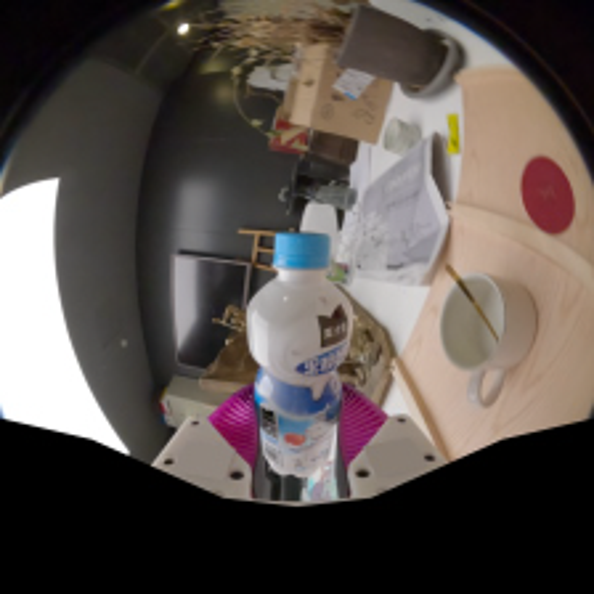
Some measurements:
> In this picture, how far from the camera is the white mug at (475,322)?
189 mm
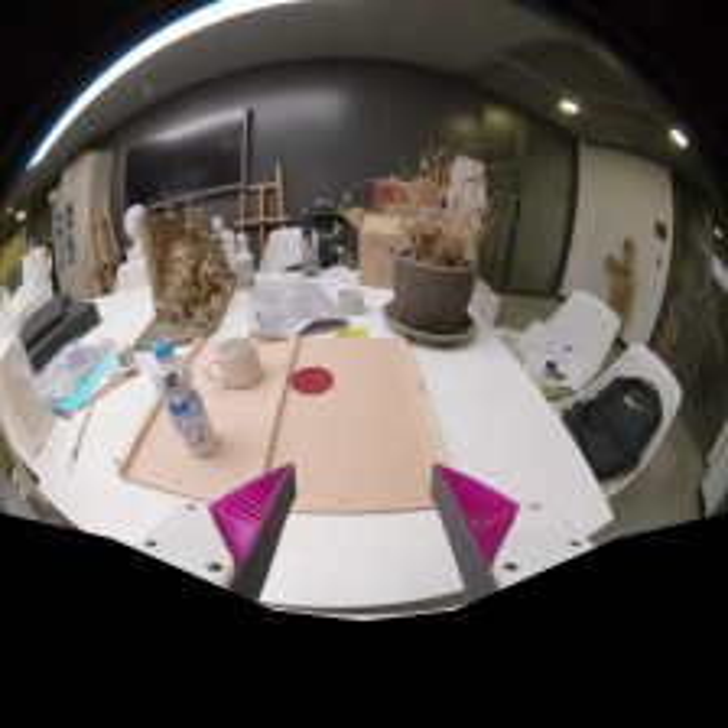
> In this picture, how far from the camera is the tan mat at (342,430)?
472 mm
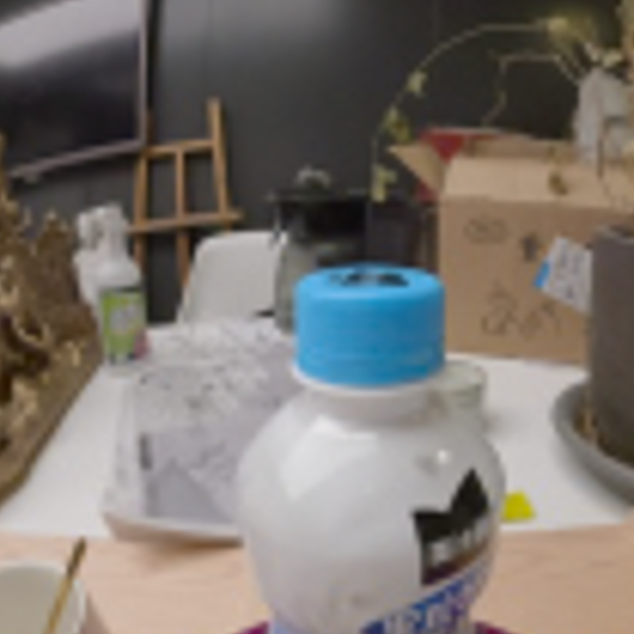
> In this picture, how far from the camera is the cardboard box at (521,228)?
643 mm
